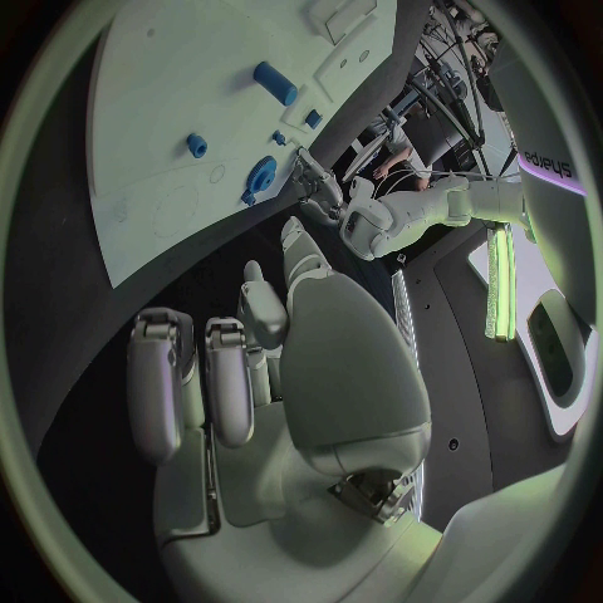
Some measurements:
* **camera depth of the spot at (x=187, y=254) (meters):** 0.269
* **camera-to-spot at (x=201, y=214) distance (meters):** 0.213
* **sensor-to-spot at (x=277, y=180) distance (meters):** 0.350
